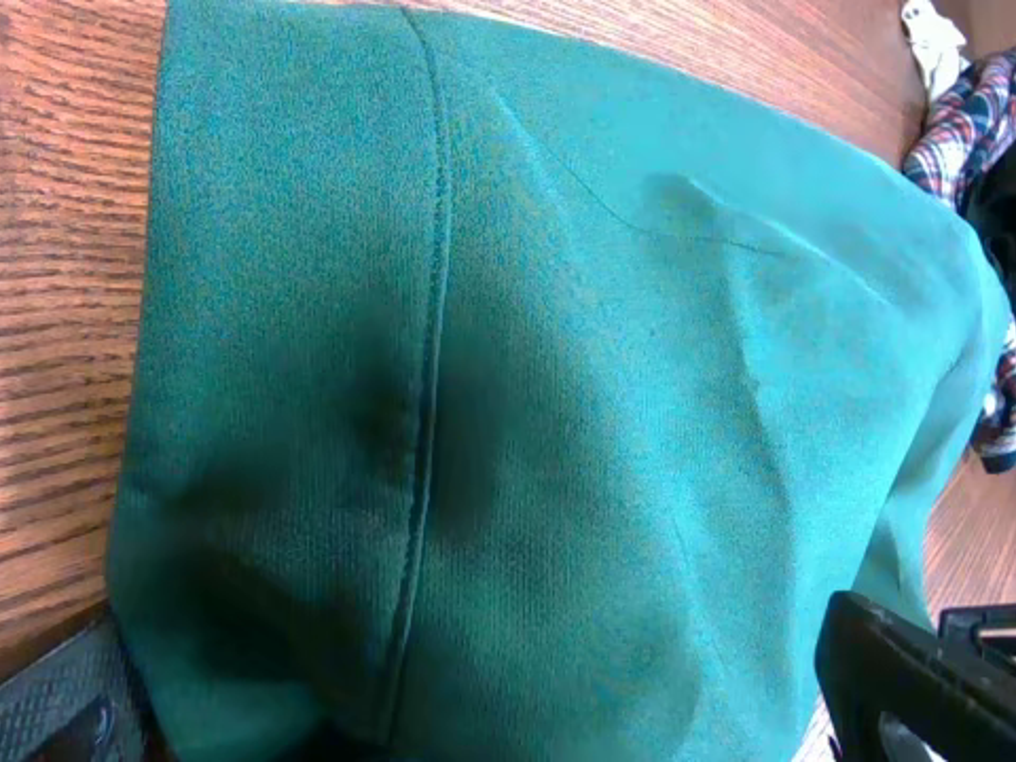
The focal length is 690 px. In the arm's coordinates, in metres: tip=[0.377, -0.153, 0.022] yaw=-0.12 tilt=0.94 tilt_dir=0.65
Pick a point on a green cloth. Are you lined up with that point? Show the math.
Green cloth: at (403, 430)
Going straight down, the gripper lands at: (478, 623)
Error right in the image ≈ -0.007 m
Error up in the image ≈ 0.027 m
Image right, in the arm's axes = (cos(yaw), sin(yaw)) = (cos(-0.12), sin(-0.12)) = (0.993, -0.120)
Image up, in the arm's axes = (-sin(yaw), cos(yaw)) = (0.120, 0.993)
Move = error right · image right + error up · image up = -0.007 · (0.993, -0.120) + 0.027 · (0.120, 0.993) = (-0.004, 0.028) m
Target = tip + move = (0.377, -0.153) + (-0.004, 0.028) = (0.373, -0.125) m
Distance to move = √((-0.004)² + 0.028²) = 0.028 m
Lined up (within 0.02 m)? 0.028 ≥ 0.02, so no
